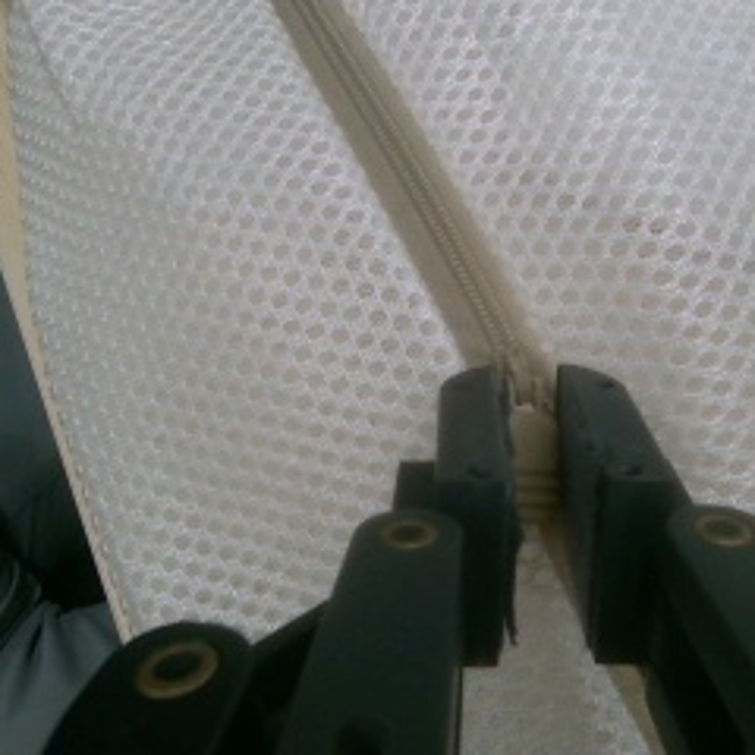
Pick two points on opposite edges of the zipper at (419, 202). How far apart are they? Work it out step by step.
True size: about 1.2 cm
Opposite edges: (393, 217), (451, 185)
Size in pixels = sqrt((451 - 393)^2 + (217 - 185)^2) = 66 px
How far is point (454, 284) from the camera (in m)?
0.109
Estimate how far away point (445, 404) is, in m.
0.093
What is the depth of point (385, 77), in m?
0.127
